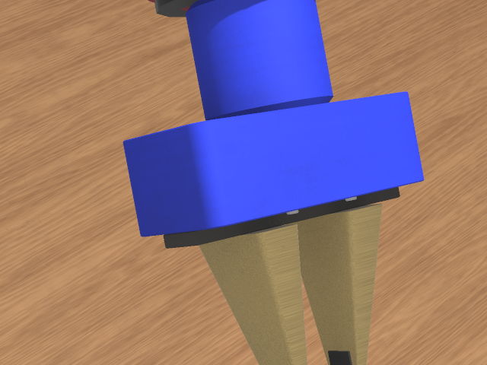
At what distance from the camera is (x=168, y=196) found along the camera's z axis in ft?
1.381

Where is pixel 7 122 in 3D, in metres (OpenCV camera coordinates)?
(-0.388, -0.100, 1.761)

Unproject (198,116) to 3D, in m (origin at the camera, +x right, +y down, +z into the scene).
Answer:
(-0.078, -0.115, 1.861)

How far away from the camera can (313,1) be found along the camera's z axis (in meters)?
0.449

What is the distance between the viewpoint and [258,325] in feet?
1.459

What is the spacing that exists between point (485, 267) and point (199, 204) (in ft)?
4.758

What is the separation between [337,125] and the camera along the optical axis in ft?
1.457

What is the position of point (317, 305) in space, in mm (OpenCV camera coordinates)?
(33, 55, 477)

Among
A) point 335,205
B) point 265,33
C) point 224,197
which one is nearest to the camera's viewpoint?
point 224,197

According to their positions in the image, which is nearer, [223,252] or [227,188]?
[227,188]

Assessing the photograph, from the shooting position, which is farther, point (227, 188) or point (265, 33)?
point (265, 33)

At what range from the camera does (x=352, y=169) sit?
1.466ft

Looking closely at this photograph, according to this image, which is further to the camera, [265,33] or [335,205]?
[335,205]

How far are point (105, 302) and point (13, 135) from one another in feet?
1.135

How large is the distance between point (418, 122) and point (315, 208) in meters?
1.547

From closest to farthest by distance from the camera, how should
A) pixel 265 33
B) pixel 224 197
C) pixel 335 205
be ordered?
1. pixel 224 197
2. pixel 265 33
3. pixel 335 205

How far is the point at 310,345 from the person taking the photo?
1.615 meters

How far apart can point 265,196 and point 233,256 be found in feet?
0.119

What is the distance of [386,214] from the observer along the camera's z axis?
1814mm

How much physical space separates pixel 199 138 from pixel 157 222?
0.152 ft

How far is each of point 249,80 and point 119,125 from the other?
1.392 m

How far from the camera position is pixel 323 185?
17.15 inches

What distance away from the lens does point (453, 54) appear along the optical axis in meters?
2.114
